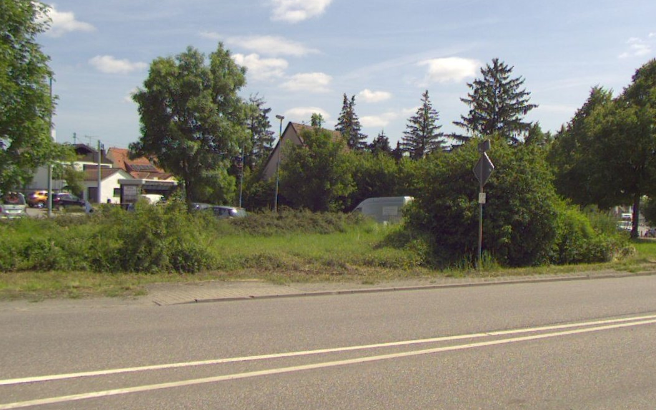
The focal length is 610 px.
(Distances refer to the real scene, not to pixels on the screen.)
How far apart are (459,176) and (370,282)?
1201 centimetres

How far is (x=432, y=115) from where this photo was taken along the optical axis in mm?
72644

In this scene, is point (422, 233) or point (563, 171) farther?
point (563, 171)

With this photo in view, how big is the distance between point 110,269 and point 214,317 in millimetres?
7066

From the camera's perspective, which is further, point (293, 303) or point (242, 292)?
point (242, 292)

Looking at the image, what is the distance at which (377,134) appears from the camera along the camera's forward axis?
7457cm

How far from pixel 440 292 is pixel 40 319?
661cm

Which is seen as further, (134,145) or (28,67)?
(134,145)

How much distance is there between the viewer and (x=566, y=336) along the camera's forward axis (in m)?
7.46

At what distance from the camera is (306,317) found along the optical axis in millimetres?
8381

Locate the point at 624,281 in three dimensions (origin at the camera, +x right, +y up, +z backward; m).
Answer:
(6.46, -1.61, -13.52)

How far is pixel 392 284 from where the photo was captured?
11885mm

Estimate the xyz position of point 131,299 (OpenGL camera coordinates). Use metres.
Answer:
(-3.11, -1.43, -9.61)

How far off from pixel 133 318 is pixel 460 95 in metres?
65.2

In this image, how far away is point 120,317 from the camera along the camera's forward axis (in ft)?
26.4

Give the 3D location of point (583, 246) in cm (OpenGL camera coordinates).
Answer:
(957, -152, -2327)

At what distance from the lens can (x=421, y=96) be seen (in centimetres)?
7323

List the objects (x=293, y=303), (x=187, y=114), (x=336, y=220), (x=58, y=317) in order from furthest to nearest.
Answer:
1. (x=336, y=220)
2. (x=187, y=114)
3. (x=293, y=303)
4. (x=58, y=317)

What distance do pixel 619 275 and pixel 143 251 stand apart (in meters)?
11.6

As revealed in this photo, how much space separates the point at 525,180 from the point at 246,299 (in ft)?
51.5

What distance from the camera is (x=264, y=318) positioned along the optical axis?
8275 mm

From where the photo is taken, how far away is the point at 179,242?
51.3 feet

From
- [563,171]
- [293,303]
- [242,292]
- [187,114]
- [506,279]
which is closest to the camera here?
[293,303]
